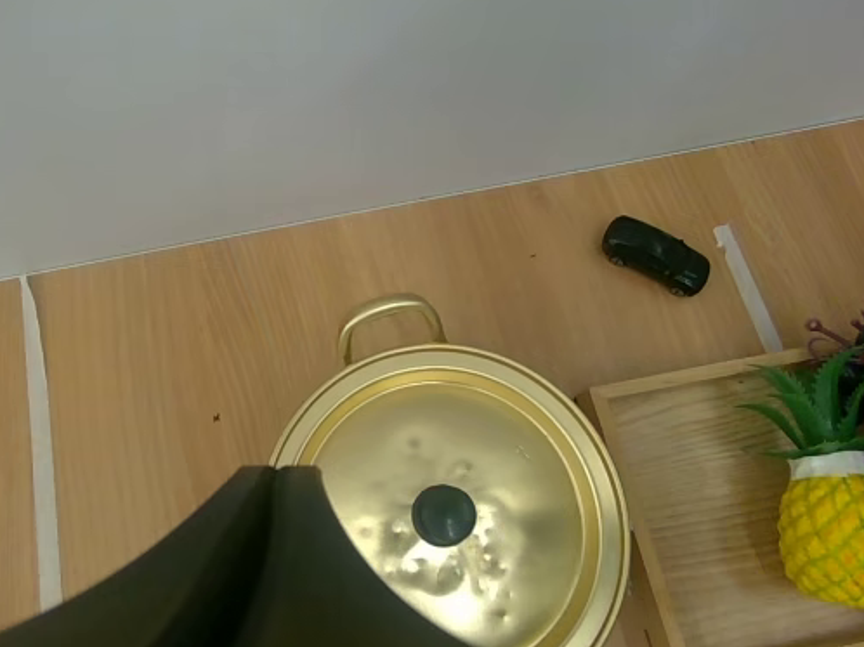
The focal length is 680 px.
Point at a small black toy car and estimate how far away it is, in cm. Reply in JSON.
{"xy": [656, 255], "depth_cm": 41.3}
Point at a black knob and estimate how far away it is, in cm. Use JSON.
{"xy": [445, 517], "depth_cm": 29.2}
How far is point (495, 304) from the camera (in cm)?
42.9
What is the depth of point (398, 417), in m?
0.336
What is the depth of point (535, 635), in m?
0.299
